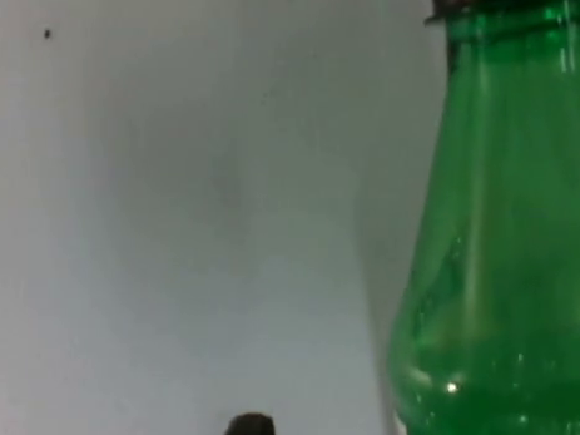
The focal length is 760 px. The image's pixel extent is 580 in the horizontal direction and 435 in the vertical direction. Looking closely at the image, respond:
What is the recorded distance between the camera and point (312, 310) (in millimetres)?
185

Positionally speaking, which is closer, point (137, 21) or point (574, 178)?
point (574, 178)

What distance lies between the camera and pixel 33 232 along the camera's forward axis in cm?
18.8

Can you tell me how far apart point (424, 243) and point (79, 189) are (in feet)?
0.273

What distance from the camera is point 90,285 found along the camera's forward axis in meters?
0.189

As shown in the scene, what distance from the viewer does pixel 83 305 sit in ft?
0.623

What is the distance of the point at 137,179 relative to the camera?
0.184 meters

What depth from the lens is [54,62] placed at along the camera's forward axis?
182 millimetres

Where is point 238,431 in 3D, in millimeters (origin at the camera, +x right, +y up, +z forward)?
(-7, -31, 108)

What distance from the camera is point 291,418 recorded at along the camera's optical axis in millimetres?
190

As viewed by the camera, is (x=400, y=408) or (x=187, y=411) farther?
(x=187, y=411)

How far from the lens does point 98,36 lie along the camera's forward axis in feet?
0.591

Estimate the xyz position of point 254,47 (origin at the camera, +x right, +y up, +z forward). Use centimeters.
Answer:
(-0.8, 3.9, 17.7)

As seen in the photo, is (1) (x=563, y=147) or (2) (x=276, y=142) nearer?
(1) (x=563, y=147)

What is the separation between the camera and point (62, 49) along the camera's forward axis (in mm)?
181

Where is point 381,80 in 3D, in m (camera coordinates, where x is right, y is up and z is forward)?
(0.021, 0.031, 0.176)

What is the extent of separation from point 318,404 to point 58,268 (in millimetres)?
73

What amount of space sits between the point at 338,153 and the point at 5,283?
0.289 feet

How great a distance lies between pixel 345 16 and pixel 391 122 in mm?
26

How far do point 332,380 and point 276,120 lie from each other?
6.5cm

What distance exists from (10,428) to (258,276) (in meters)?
0.076
